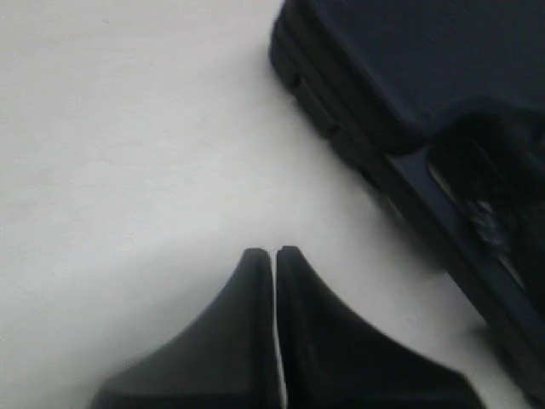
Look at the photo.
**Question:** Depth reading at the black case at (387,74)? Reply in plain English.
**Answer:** I'd say 16.6 cm.

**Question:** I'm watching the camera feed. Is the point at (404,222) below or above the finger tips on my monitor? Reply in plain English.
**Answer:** In the photo, the point at (404,222) is above the finger tips.

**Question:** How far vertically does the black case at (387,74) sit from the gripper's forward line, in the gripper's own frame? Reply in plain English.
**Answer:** Shift 5.5 cm up to line up.

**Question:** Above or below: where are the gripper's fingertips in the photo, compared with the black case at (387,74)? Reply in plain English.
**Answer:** In the photo, the gripper's fingertips are below the black case at (387,74).

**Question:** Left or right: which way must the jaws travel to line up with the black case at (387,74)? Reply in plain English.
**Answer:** The black case at (387,74)? right.

